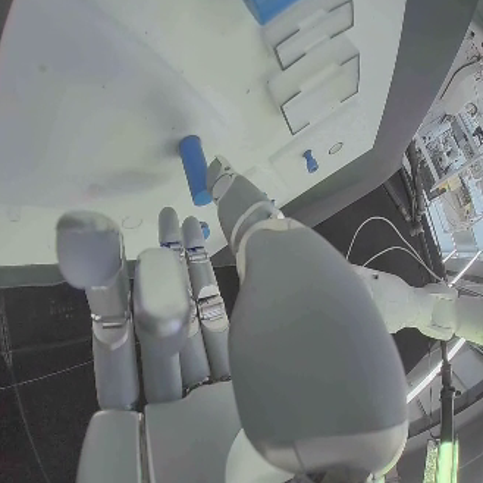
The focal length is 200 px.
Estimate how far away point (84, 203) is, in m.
0.123
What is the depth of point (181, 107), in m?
0.109
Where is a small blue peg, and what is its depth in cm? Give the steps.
Position in the image: (195, 171)
Endpoints: (187, 137), (205, 204)
Size in the image = sqrt((205 - 187)^2 + (204 - 137)^2) = 69 px
Real size ≈ 4.3 cm
Distance = focal length * real size / size in the image = 200 * 4.3 / 69 = 12.5 cm
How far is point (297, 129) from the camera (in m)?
0.150
